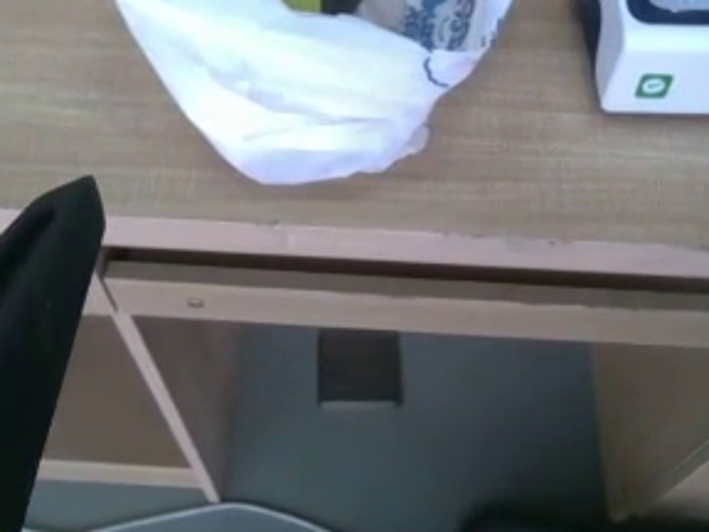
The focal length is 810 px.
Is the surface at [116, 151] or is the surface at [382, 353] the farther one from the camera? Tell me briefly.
My answer is the surface at [382, 353].
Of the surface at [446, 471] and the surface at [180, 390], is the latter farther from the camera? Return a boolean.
False
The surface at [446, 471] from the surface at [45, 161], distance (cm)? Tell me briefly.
Roughly 77.2 cm.
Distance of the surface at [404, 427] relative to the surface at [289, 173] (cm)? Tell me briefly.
Somewhere around 73.9 cm.
